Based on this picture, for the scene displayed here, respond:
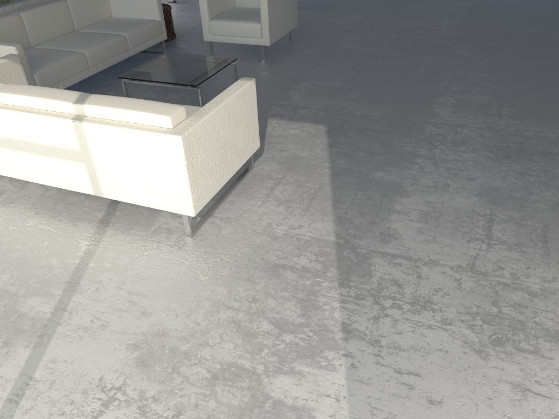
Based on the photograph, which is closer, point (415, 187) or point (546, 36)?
point (415, 187)

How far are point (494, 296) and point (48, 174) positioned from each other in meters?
2.33

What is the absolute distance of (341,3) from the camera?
6.98m

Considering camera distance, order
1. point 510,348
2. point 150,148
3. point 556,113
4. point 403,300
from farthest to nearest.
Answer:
point 556,113, point 150,148, point 403,300, point 510,348

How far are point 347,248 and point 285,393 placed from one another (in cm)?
86

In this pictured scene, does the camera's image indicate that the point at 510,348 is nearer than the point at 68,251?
Yes

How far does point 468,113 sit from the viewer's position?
364cm

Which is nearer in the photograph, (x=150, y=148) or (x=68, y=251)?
(x=150, y=148)

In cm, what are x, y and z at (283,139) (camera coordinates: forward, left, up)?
(341, -3, 49)

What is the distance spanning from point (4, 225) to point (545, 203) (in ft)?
9.74

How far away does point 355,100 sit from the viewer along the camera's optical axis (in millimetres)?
3940

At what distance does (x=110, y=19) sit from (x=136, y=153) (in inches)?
134

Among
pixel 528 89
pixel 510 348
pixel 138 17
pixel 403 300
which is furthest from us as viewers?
pixel 138 17

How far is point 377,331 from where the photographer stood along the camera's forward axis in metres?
1.94

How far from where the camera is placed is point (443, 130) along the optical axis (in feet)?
11.2

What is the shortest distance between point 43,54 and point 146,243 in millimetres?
2524

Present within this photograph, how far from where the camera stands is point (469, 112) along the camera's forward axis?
365 cm

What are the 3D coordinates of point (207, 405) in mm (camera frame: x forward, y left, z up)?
(1700, 252, -689)

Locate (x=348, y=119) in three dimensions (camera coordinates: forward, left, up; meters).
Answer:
(3.64, -0.51, 0.67)

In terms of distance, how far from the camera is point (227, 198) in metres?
2.80

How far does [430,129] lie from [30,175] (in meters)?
2.60

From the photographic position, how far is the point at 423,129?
11.3 feet

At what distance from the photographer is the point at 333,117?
3691 millimetres
